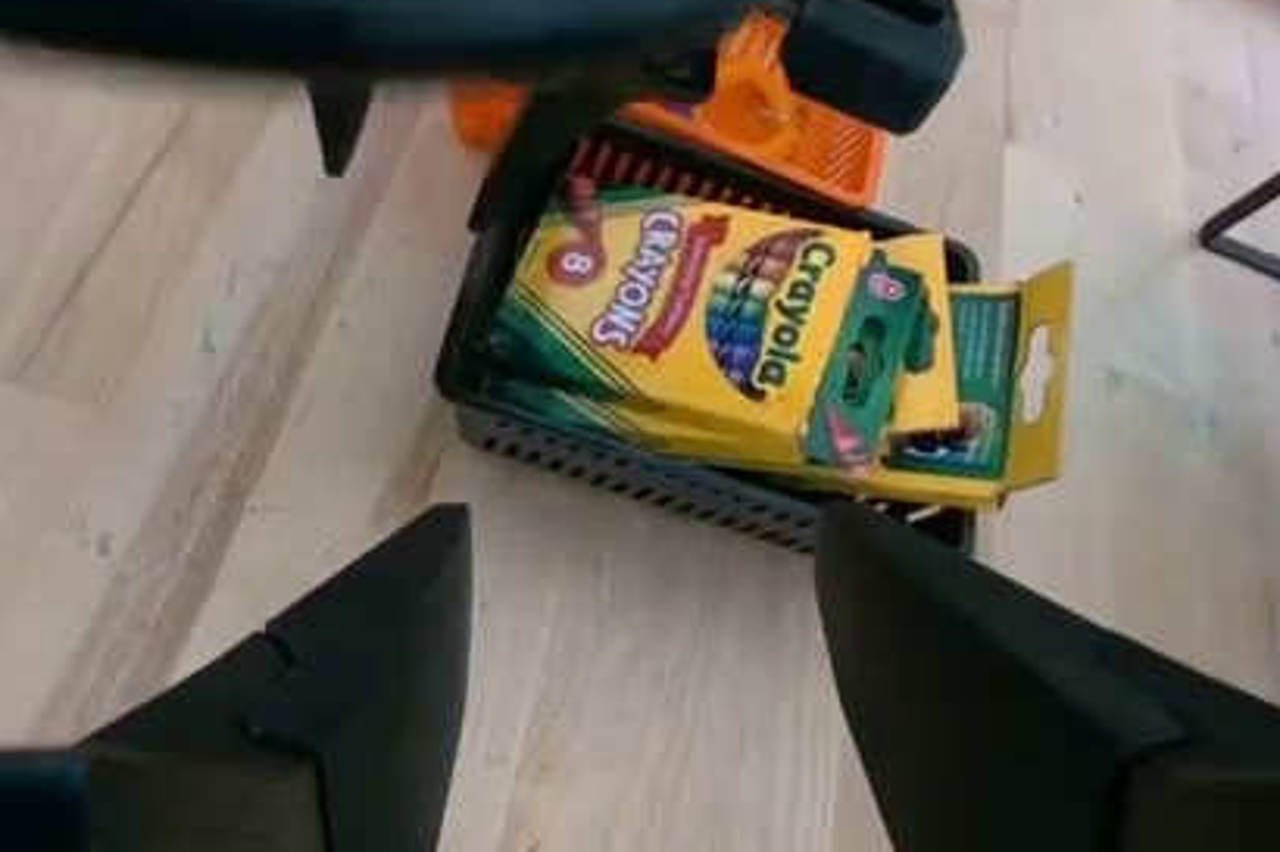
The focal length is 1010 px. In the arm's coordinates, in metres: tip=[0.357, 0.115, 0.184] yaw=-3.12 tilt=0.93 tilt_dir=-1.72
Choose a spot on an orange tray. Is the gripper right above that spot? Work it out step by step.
Orange tray: at (772, 129)
Going straight down, the gripper lands at: (434, 800)
Error right in the image: about 0.104 m
Error up in the image: about 0.222 m
Image right, in the arm's axes = (cos(yaw), sin(yaw)) = (cos(-3.12), sin(-3.12)) = (-1.000, -0.022)
Image up, in the arm's axes = (-sin(yaw), cos(yaw)) = (0.022, -1.000)
Move = error right * image right + error up * image up = 0.104 * (-1.000, -0.022) + 0.222 * (0.022, -1.000) = (-0.099, -0.224) m
Goal = tip + move = (0.357, 0.115) + (-0.099, -0.224) = (0.258, -0.109) m
Distance to move = sqrt((-0.099)^2 + (-0.224)^2) = 0.245 m
Lined up (within 0.02 m)? 0.245 >= 0.02, so no
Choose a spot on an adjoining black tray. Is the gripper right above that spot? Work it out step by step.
Adjoining black tray: at (732, 500)
Going straight down, the gripper lands at: (434, 800)
Error right in the image: about 0.076 m
Error up in the image: about 0.076 m
Image right, in the arm's axes = (cos(yaw), sin(yaw)) = (cos(-3.12), sin(-3.12)) = (-1.000, -0.022)
Image up, in the arm's axes = (-sin(yaw), cos(yaw)) = (0.022, -1.000)
Move = error right * image right + error up * image up = 0.076 * (-1.000, -0.022) + 0.076 * (0.022, -1.000) = (-0.074, -0.078) m
Goal = tip + move = (0.357, 0.115) + (-0.074, -0.078) = (0.283, 0.037) m
Distance to move = sqrt((-0.074)^2 + (-0.078)^2) = 0.108 m
Lined up (within 0.02 m)? 0.108 >= 0.02, so no
